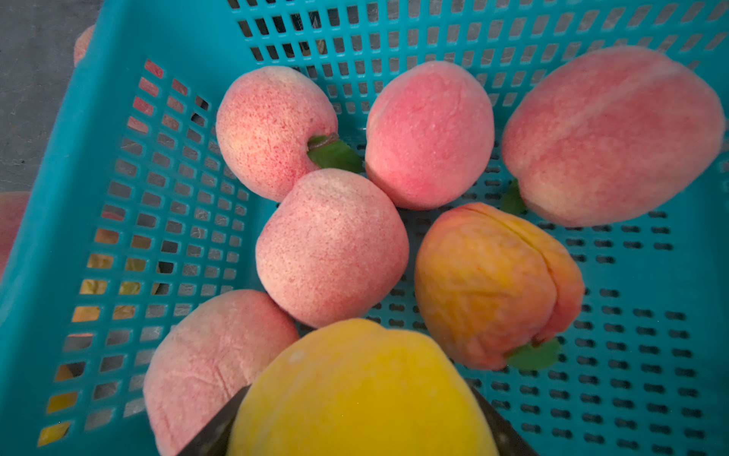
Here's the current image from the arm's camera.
Say whether the arm needs to shift left or right to align with the orange peach.
A: left B: right
=> B
The gripper must shift which way to line up with the basket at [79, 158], left or right?
A: left B: right
=> A
Robot self-check: advance 1.2 in in gripper direction; still short of the basket?
A: Yes B: No
=> A
Tell me whether the jaws would still fall short of the orange peach once pushed 0.3 in along their axis.
A: Yes B: No
=> A
